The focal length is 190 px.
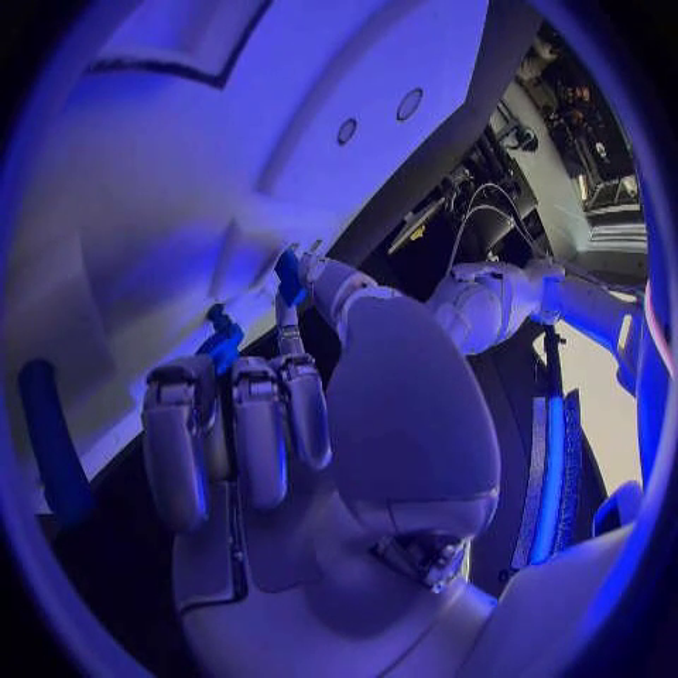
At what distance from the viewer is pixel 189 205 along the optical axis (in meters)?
0.053

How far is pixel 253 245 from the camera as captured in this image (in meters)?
0.103

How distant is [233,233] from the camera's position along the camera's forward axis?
8.4 centimetres

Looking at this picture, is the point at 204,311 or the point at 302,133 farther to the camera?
the point at 204,311

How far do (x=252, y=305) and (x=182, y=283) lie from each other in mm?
105

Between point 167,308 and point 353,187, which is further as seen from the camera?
point 353,187

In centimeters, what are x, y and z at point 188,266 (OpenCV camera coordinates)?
(-7.1, -2.8, 7.4)

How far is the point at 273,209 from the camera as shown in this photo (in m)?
0.093

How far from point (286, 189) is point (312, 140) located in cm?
2.5

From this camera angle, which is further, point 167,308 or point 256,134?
point 167,308

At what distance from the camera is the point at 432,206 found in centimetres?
119.7

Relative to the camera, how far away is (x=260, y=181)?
0.072m

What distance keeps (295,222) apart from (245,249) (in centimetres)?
3.9

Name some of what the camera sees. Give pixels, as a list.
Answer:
- long blue cylinder (51, 441)

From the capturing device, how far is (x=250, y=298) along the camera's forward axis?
168mm

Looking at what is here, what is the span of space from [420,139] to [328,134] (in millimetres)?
134

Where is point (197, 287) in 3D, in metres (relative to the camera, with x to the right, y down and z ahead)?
(-0.079, -0.023, 0.091)

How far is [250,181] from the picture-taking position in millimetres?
68
